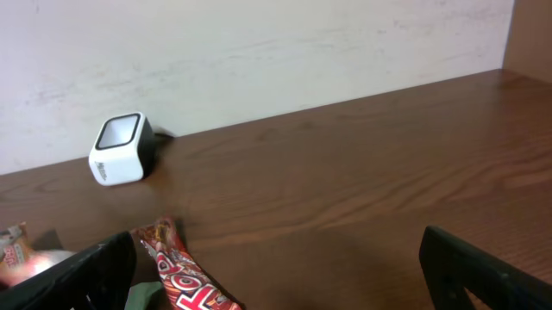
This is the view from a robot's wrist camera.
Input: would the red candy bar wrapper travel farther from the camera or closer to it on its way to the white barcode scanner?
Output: farther
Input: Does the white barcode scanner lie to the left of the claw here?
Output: Yes
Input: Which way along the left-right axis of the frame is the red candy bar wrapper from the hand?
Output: left
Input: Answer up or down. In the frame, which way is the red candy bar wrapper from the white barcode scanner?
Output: down
